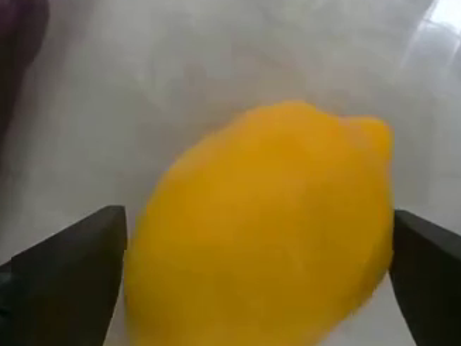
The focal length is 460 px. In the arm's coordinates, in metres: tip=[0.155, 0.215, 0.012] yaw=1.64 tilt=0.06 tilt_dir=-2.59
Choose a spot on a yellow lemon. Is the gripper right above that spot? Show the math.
Yellow lemon: at (258, 242)
Where the gripper would land: (259, 223)
Error right in the picture ≈ -0.002 m
Error up in the picture ≈ 0.005 m, after correcting for the viewing angle (in raw pixels, the point is below the landing spot)
Picture right, in the arm's axes = (cos(yaw), sin(yaw)) = (cos(1.64), sin(1.64)) = (-0.069, 0.998)
Picture up, in the arm's axes = (-sin(yaw), cos(yaw)) = (-0.998, -0.069)
Move = error right × picture right + error up × picture up = -0.002 × (-0.069, 0.998) + 0.005 × (-0.998, -0.069) = (-0.005, -0.002) m
New position = tip + move = (0.155, 0.215) + (-0.005, -0.002) = (0.150, 0.213) m
Length of the move = √((-0.005)² + (-0.002)²) = 0.005 m
Lined up (within 0.02 m)? 0.005 < 0.02, so yes
